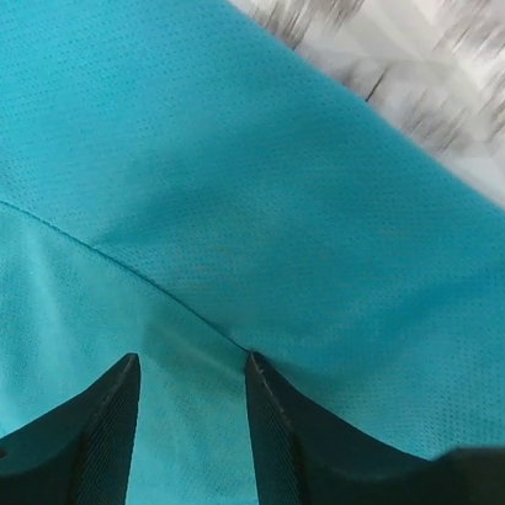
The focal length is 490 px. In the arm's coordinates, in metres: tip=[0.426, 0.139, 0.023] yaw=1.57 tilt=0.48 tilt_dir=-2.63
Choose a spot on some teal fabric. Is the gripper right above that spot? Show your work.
Teal fabric: pixel (76, 184)
Where the gripper would land: (194, 357)
Gap right in the image ≈ -0.034 m
Gap up in the image ≈ 0.052 m
Image right, in the arm's axes = (cos(yaw), sin(yaw)) = (cos(1.57), sin(1.57)) = (0.001, 1.000)
Image up, in the arm's axes = (-sin(yaw), cos(yaw)) = (-1.000, 0.001)
Move = gap right × image right + gap up × image up = -0.034 × (0.001, 1.000) + 0.052 × (-1.000, 0.001) = (-0.052, -0.034) m
Target = tip + move = (0.426, 0.139) + (-0.052, -0.034) = (0.374, 0.105) m
Length of the move = √((-0.052)² + (-0.034)²) = 0.062 m
Lined up (within 0.02 m)? 0.062 ≥ 0.02, so no
